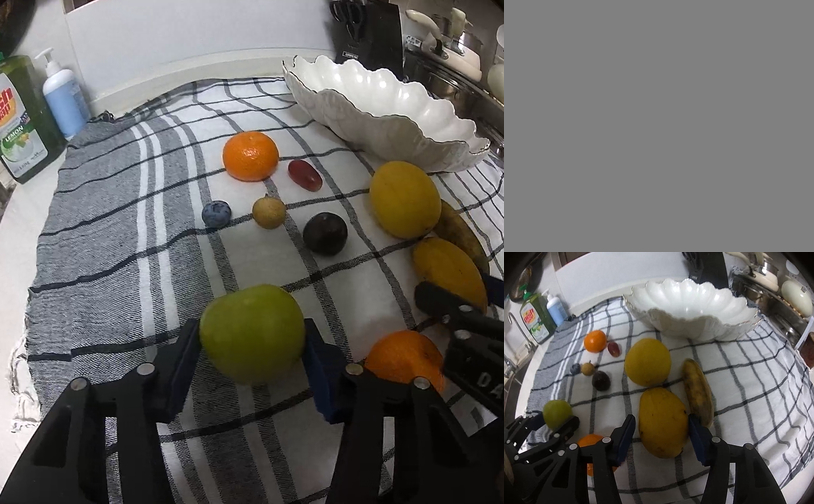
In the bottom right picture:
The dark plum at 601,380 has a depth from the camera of 14.3 centimetres.
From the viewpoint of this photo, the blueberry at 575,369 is 16.9 centimetres away.
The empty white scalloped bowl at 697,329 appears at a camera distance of 13.8 centimetres.
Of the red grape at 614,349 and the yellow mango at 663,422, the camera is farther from the red grape.
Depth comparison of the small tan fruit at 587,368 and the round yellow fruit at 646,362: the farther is the small tan fruit.
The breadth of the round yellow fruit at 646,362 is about 5.3 centimetres.
